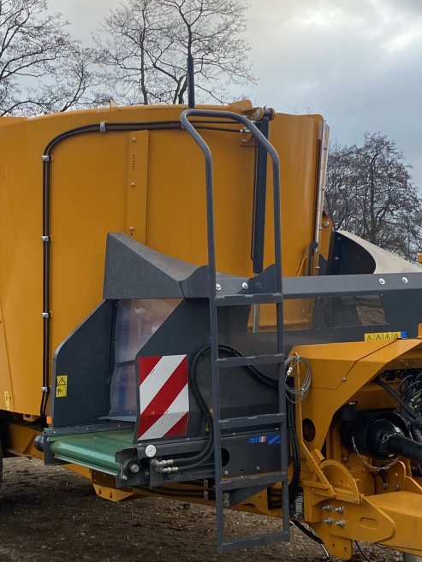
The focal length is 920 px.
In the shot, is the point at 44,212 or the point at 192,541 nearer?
the point at 44,212

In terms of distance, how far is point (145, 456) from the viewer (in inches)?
163

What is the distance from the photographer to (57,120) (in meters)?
5.14

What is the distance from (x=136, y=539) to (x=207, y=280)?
2872mm

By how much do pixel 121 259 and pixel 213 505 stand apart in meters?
1.44

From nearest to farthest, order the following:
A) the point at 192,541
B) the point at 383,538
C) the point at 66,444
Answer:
the point at 383,538 < the point at 66,444 < the point at 192,541

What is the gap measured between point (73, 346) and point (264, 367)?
1.25 m

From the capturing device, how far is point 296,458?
4.33 meters

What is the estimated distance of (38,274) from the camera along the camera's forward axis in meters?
5.14

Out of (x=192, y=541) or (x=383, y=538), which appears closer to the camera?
(x=383, y=538)

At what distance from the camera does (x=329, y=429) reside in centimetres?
434

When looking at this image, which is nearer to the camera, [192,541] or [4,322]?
[4,322]

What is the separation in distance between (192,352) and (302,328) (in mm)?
801

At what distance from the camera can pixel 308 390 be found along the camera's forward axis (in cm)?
430

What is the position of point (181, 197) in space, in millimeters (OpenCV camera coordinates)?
(-170, -468, 5227)

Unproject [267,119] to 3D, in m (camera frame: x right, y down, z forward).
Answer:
(0.30, -0.89, 5.20)

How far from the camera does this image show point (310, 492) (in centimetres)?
430

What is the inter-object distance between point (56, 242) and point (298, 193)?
1.45 meters

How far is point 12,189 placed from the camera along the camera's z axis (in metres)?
5.22

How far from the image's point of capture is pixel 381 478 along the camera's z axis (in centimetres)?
446

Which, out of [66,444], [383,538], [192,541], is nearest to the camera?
[383,538]

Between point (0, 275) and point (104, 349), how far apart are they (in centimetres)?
81

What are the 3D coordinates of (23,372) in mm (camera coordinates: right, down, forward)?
(-1097, 535, 5281)
